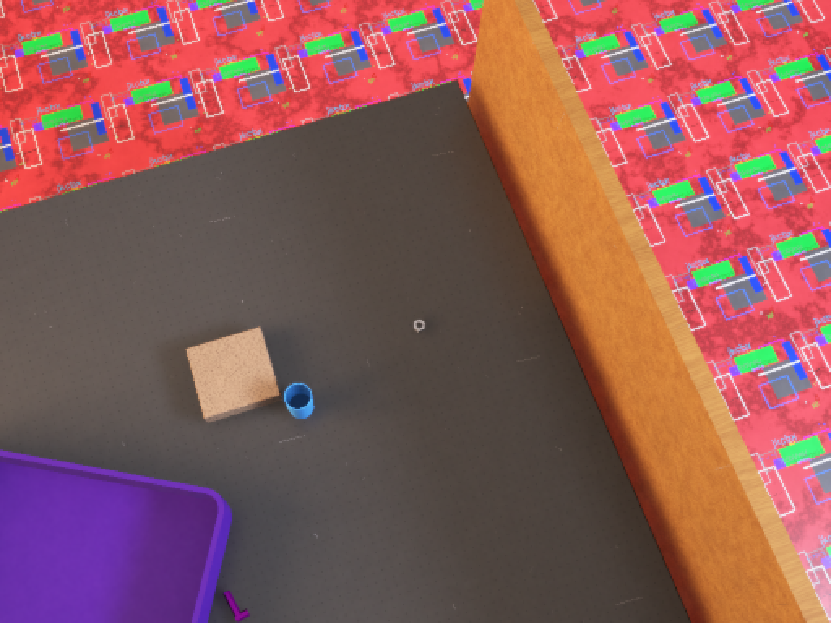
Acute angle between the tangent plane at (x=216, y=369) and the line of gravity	90°
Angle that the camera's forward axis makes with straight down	20°
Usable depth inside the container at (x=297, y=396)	40 millimetres
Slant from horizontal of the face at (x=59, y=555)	0°
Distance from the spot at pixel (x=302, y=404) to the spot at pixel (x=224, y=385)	92 millimetres
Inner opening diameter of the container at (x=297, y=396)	29 millimetres
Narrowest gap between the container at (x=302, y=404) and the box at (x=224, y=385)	9 millimetres
